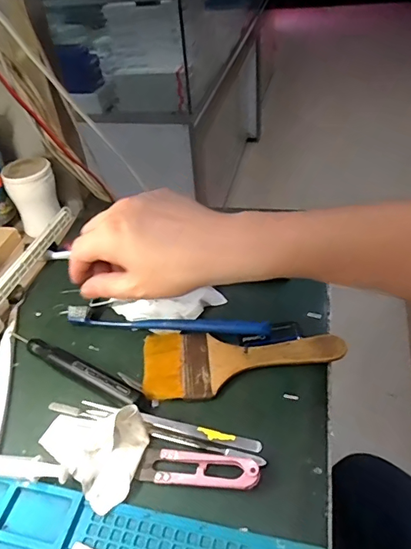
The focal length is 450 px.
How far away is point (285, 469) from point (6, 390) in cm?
22.9

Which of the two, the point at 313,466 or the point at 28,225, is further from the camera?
the point at 28,225

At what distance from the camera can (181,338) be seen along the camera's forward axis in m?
0.387

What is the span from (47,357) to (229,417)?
16.2 cm

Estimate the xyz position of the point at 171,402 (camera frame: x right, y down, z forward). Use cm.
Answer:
(-2.6, 9.8, 34.5)

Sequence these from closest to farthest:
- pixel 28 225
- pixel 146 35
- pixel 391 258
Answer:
pixel 391 258 < pixel 28 225 < pixel 146 35

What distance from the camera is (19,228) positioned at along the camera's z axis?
21.22 inches

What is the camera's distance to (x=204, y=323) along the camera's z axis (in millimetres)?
394

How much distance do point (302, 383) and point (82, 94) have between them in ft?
3.415

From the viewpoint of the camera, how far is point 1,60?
361mm

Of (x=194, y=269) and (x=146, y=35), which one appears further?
(x=146, y=35)

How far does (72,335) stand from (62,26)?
5.625ft

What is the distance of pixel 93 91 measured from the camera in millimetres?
1132

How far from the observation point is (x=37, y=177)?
0.485m

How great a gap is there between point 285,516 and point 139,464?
0.334 ft

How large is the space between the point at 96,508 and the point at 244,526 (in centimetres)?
9.5

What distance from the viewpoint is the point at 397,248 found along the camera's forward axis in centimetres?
29.3

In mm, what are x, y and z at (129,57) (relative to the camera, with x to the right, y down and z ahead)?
(-195, -554, 1114)

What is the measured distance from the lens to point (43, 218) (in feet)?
1.686

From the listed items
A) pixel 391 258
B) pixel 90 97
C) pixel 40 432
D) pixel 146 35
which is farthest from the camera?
pixel 90 97

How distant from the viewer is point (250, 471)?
0.298m

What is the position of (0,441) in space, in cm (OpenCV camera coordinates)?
(-15.3, 12.5, 33.5)

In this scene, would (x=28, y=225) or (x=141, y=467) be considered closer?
(x=141, y=467)
